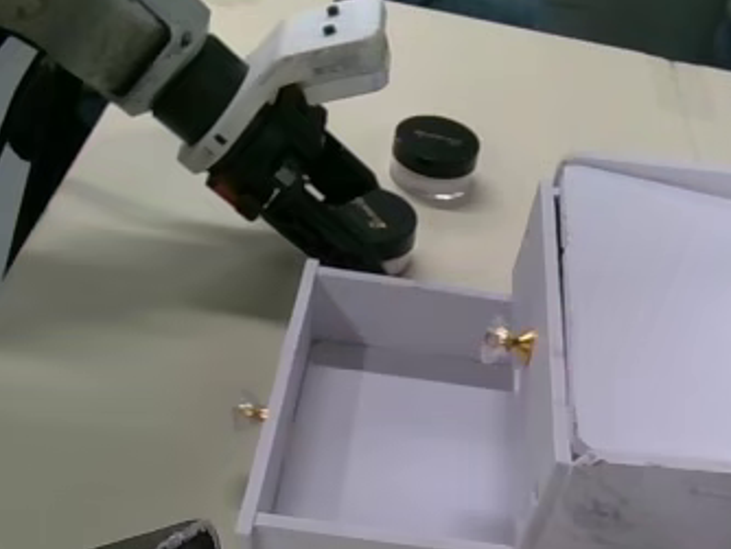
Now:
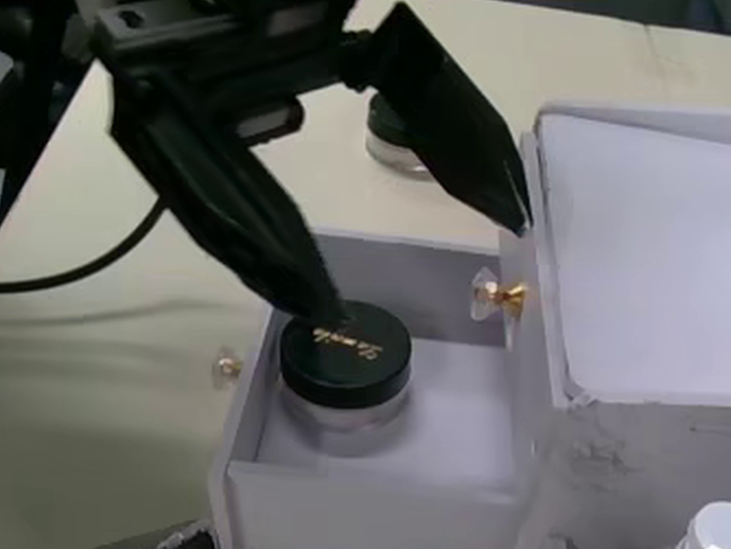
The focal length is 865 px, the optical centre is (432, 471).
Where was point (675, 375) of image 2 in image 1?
[678, 437]
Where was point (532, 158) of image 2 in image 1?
[550, 209]
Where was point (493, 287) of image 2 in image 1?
[504, 333]
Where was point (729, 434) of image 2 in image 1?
[728, 496]
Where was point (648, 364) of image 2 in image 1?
[653, 425]
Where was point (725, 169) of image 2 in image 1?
out of view
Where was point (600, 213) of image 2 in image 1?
[615, 269]
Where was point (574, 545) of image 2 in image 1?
out of view
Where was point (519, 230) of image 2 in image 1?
moved
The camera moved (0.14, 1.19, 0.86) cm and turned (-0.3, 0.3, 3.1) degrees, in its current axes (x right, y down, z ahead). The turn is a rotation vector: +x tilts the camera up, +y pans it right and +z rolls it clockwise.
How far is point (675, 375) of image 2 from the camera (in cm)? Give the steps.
Same point in image 1: (678, 437)
Lens distortion: small
Without the rotation = (678, 437) rotated by (0.3, -0.3, -3.1) degrees = (671, 419)
Parallax in y = 419 - 375 = 44 px
Pixels from centre = 419 - 471 = -52 px
Depth = (focal length × move down - pixels from centre × move ahead) / parallax = (865 × 1.19 - (-52) × 0.86) / 44 = (1029.35 - (-44.72)) / 44 = 1074.07 / 44 = 24.4 cm
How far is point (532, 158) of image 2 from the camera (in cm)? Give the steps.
Same point in image 1: (550, 209)
Lens distortion: small
Without the rotation = (550, 209) rotated by (0.3, -0.3, -3.1) degrees = (531, 198)
Parallax in y = 198 - 158 = 40 px
Pixels from centre = 198 - 471 = -273 px
Depth = (focal length × move down - pixels from centre × move ahead) / parallax = (865 × 1.19 - (-273) × 0.86) / 40 = (1029.35 - (-234.78)) / 40 = 1264.13 / 40 = 31.6 cm
